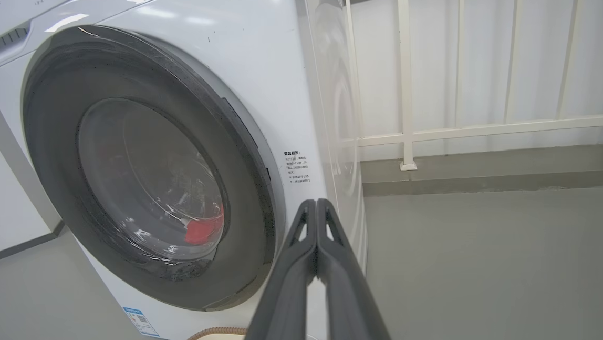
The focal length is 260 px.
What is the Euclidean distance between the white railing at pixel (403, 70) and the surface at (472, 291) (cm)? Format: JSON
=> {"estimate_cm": 78.8}
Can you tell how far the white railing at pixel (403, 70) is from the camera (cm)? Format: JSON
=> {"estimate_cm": 100.0}
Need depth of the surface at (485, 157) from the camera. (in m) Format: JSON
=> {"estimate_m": 1.117}
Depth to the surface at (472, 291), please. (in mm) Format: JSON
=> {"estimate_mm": 635}
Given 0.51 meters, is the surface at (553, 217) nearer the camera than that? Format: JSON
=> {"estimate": false}
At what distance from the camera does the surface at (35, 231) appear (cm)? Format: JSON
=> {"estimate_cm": 139.2}
